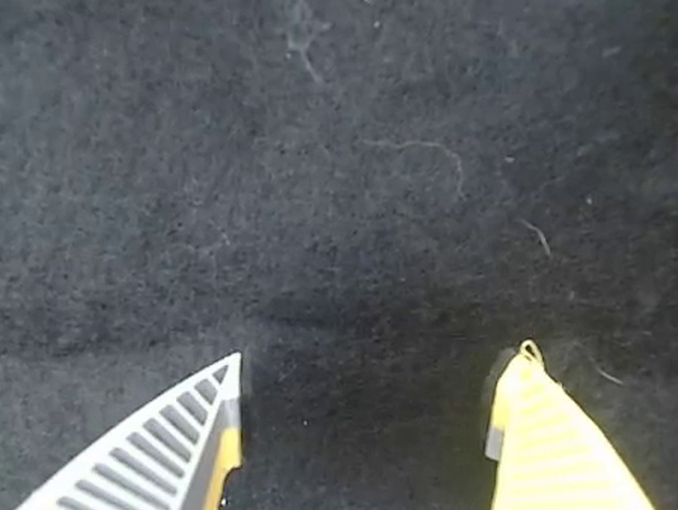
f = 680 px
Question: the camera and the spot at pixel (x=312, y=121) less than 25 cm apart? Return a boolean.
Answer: true

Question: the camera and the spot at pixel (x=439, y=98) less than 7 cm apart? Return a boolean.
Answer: false

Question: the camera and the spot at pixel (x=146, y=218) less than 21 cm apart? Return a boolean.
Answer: true

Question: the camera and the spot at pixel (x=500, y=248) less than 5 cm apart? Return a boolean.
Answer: false

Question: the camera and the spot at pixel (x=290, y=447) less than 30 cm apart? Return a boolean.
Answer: true

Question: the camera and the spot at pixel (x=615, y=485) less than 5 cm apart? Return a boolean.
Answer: false

